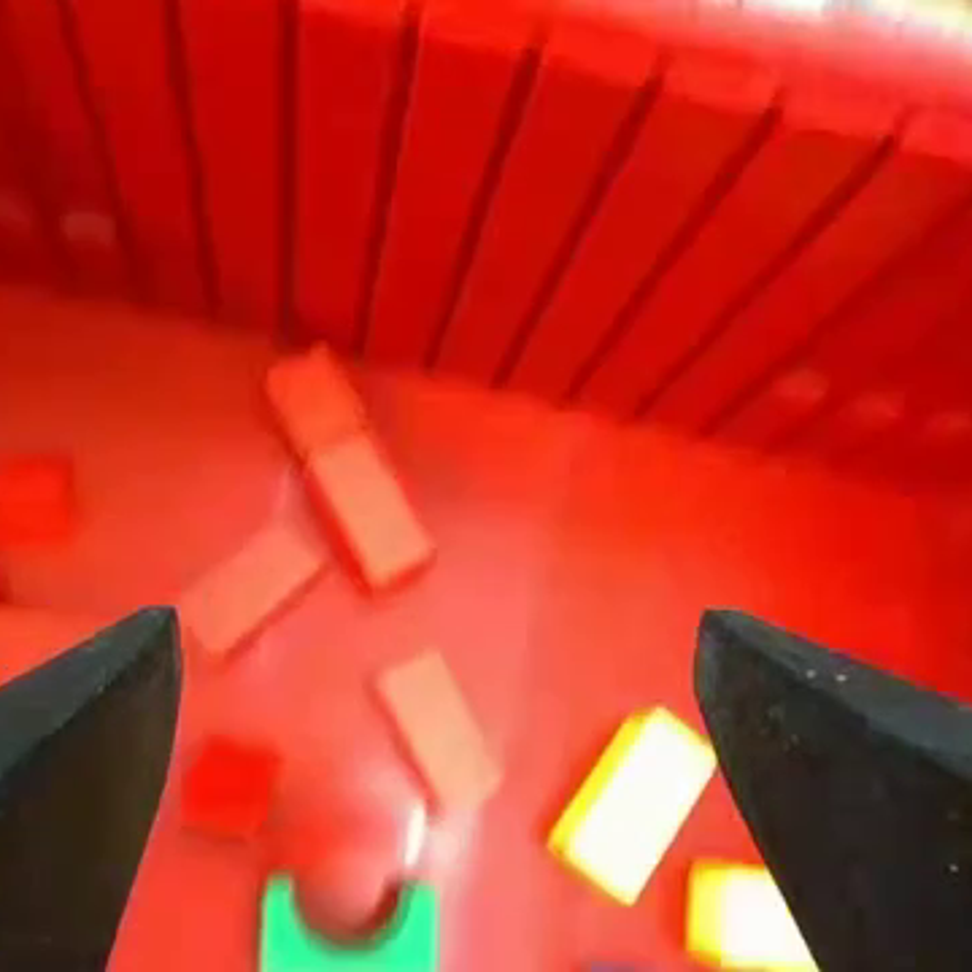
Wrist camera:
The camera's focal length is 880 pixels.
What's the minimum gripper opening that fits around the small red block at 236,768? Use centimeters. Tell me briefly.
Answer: Around 3.3 centimetres, I'd say.
